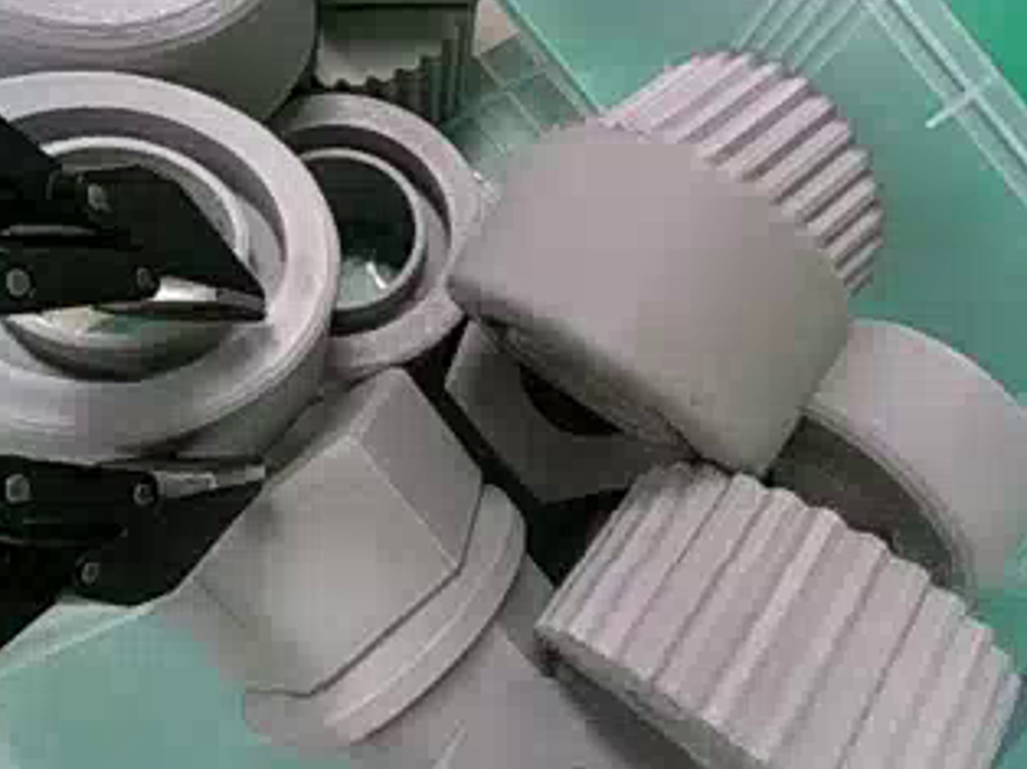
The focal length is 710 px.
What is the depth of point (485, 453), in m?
0.245
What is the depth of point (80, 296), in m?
0.110
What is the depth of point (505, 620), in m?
0.200
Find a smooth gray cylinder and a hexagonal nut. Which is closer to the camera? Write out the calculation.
Smooth gray cylinder: pixel (636, 273), depth ≈ 14.8 cm
Hexagonal nut: pixel (341, 551), depth ≈ 18.4 cm
Compare the depths: 14.8 < 18.4
Answer: smooth gray cylinder
